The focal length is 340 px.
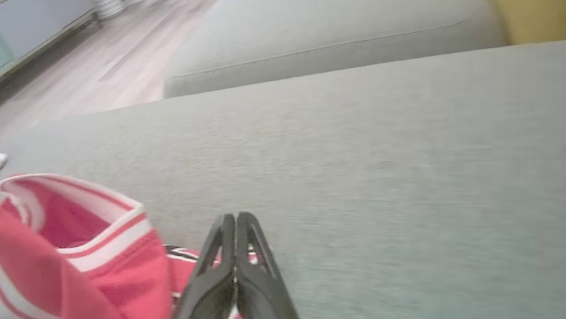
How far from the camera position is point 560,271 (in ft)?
0.529

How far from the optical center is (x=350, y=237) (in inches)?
7.65

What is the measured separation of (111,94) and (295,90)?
1505 mm

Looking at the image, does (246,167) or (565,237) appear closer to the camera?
(565,237)

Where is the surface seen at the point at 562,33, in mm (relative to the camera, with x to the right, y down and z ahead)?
(334, -150, 458)

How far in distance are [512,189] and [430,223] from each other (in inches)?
1.96

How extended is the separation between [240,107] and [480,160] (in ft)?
0.721

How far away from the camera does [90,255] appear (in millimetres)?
154

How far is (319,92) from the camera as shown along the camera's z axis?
344mm

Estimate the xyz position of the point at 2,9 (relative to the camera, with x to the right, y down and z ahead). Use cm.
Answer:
(-179.5, -98.5, 197.3)

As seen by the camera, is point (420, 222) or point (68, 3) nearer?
point (420, 222)

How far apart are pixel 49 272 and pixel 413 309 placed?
6.54 inches

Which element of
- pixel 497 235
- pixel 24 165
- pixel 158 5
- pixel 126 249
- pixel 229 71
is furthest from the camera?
pixel 158 5

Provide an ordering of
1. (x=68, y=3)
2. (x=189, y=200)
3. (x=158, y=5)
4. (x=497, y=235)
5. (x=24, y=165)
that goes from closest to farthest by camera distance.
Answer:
(x=497, y=235) < (x=189, y=200) < (x=24, y=165) < (x=68, y=3) < (x=158, y=5)

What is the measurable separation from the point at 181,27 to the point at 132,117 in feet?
6.612

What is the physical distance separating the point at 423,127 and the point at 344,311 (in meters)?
0.152

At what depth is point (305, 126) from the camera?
0.966 ft

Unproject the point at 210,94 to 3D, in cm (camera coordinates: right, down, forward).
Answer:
(-8.9, -8.0, 41.1)

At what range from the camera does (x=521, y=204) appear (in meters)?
0.192

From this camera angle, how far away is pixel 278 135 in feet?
0.957

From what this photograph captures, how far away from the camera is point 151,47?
2.030 meters

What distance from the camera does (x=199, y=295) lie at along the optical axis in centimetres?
7.0

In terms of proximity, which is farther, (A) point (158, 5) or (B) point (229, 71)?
(A) point (158, 5)
